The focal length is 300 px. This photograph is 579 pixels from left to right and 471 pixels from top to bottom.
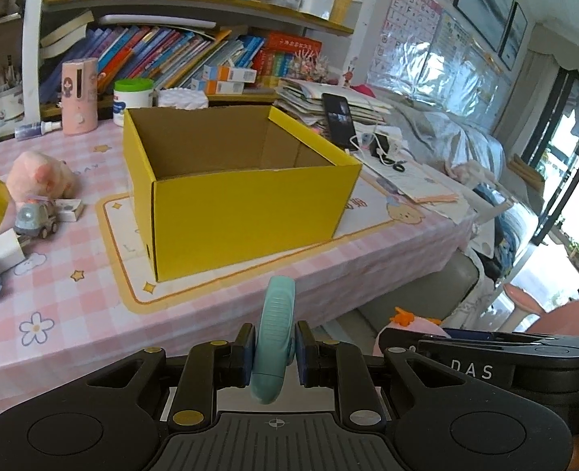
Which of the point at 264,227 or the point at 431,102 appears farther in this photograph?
the point at 431,102

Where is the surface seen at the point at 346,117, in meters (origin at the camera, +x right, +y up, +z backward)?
(0.148, 0.303, -0.727)

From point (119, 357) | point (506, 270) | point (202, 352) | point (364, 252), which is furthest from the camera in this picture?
point (506, 270)

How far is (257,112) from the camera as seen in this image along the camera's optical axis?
47.0 cm

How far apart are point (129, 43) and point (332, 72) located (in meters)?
0.683

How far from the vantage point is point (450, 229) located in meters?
0.613

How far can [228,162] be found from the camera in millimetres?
502

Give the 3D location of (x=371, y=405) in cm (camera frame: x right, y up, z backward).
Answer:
(2.0, -4.0, -6.2)

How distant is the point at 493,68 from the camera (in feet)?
6.589

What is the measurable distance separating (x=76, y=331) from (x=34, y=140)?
0.532 m

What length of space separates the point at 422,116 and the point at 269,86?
3.171 ft

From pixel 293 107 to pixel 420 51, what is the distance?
1.277m

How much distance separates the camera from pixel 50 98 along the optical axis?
0.527 m

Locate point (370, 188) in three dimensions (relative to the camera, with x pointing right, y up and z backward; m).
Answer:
(0.165, 0.098, -0.603)

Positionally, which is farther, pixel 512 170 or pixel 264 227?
pixel 512 170

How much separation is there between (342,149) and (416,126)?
0.967 meters

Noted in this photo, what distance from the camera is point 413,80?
1619 mm

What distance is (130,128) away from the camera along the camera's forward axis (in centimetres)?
30.0

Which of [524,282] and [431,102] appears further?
[524,282]

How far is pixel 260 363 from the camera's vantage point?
121 millimetres

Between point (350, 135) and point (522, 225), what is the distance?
2174 millimetres

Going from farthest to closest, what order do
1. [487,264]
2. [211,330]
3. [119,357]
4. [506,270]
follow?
[506,270]
[487,264]
[211,330]
[119,357]

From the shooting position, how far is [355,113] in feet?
2.544
